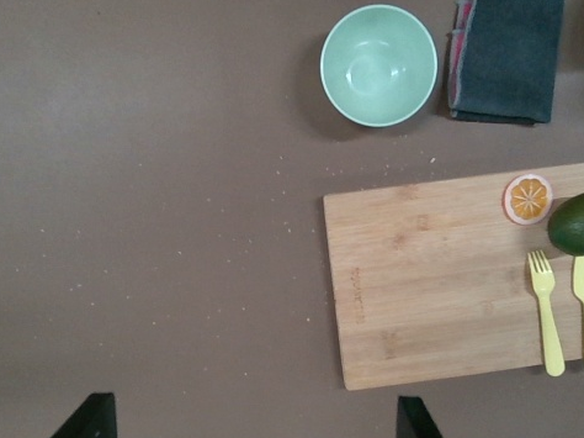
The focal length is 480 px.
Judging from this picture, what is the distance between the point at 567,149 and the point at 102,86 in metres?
0.540

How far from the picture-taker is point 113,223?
0.556 meters

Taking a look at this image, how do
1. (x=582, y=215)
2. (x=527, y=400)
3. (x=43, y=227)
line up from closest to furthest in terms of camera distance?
(x=582, y=215) → (x=43, y=227) → (x=527, y=400)

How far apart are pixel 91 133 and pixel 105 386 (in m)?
0.306

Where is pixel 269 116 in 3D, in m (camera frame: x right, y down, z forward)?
(-0.026, -0.116, 0.546)

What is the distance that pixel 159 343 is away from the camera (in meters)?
0.574

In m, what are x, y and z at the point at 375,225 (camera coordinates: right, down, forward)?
(0.095, 0.007, 0.548)

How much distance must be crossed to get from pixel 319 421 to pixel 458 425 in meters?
0.178

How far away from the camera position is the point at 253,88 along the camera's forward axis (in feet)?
1.780

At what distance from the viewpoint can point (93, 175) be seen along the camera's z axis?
1.803 feet

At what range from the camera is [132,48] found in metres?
0.534

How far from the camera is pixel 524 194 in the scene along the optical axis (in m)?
0.544

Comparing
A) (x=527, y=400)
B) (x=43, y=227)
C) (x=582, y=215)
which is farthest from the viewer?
(x=527, y=400)

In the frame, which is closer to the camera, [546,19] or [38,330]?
[546,19]

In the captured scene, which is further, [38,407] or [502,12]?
[38,407]

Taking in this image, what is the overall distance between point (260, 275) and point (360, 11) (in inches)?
12.09

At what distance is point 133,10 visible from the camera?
53.0 cm

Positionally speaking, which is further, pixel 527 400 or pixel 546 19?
pixel 527 400

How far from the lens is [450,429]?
59.5 centimetres

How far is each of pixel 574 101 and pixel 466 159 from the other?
0.141m

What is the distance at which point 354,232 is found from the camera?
21.61 inches

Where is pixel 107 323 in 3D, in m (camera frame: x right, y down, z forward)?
(-0.222, 0.127, 0.570)

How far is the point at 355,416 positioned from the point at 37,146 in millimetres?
499
